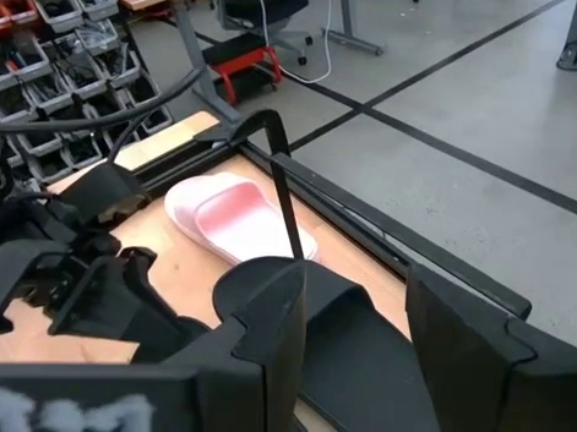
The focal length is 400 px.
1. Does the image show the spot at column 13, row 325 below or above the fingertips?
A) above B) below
B) below
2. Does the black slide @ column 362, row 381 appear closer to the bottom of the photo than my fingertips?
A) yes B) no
A) yes
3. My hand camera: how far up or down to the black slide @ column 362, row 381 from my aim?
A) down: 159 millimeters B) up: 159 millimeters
A) down: 159 millimeters
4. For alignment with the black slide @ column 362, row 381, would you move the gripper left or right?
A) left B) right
B) right
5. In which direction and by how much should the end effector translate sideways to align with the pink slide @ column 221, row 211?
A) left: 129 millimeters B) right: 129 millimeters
A) left: 129 millimeters
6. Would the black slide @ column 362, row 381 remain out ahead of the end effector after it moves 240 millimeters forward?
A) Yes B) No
B) No
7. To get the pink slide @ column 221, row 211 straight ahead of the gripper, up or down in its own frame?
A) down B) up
A) down
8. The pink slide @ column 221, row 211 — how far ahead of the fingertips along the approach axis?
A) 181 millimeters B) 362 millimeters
B) 362 millimeters
